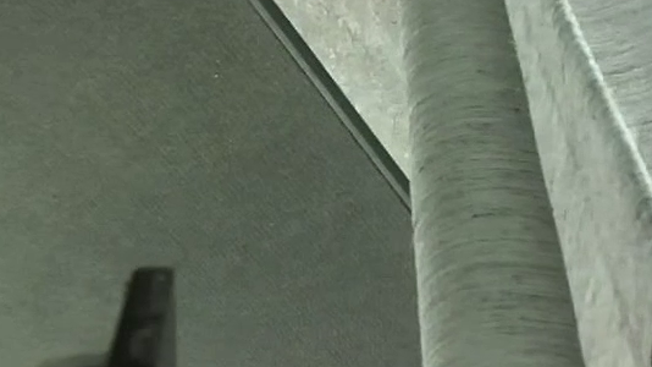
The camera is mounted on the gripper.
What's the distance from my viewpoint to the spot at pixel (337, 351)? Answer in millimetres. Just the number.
2086
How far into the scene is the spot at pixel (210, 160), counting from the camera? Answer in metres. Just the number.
1.824
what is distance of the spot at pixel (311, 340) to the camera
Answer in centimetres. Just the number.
207.3
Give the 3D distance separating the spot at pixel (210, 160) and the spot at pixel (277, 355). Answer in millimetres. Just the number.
546
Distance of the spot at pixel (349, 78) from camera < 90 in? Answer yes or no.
yes
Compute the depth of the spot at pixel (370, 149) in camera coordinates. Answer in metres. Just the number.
1.797
